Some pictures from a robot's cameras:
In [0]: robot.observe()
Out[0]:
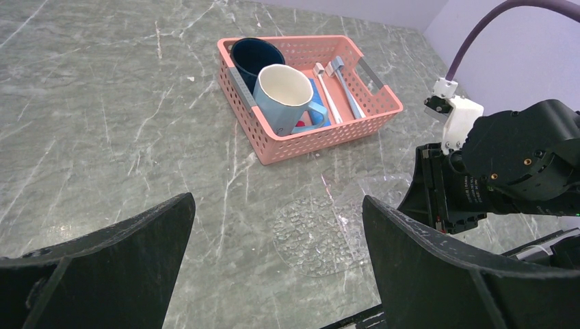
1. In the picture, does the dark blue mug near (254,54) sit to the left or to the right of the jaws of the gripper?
left
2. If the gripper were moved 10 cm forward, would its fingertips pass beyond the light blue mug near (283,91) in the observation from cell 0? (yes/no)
no
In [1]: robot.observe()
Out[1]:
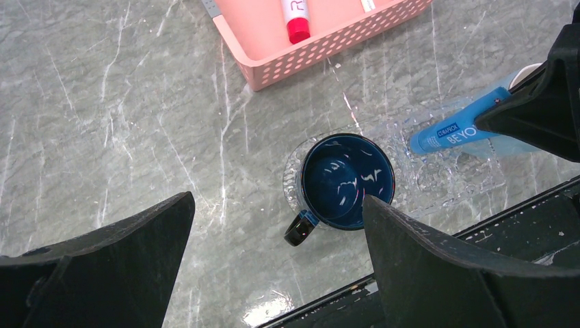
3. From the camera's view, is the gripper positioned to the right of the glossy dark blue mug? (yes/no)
no
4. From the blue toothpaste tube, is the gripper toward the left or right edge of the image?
left
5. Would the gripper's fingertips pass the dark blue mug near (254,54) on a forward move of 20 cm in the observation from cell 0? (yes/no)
no
